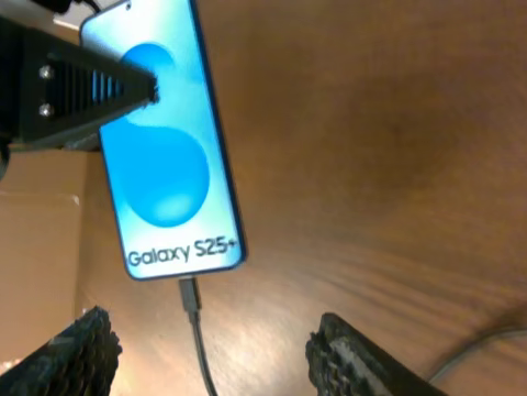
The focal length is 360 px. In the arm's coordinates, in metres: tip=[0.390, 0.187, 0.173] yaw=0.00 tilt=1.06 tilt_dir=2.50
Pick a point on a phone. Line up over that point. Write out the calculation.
Phone: pixel (161, 143)
Spot straight below the gripper: (481, 283)
Error right in the image ≈ -0.091 m
Error up in the image ≈ 0.076 m
Image right, in the arm's axes = (cos(yaw), sin(yaw)) = (cos(0.00), sin(0.00)) = (1.000, 0.000)
Image up, in the arm's axes = (-sin(yaw), cos(yaw)) = (0.000, 1.000)
Move = error right × image right + error up × image up = -0.091 × (1.000, 0.000) + 0.076 × (0.000, 1.000) = (-0.091, 0.076) m
New position = tip + move = (0.390, 0.187) + (-0.091, 0.076) = (0.299, 0.263) m
Distance to move = √((-0.091)² + 0.076²) = 0.119 m
Lined up to begin with (within 0.02 m)? 0.119 ≥ 0.02, so no
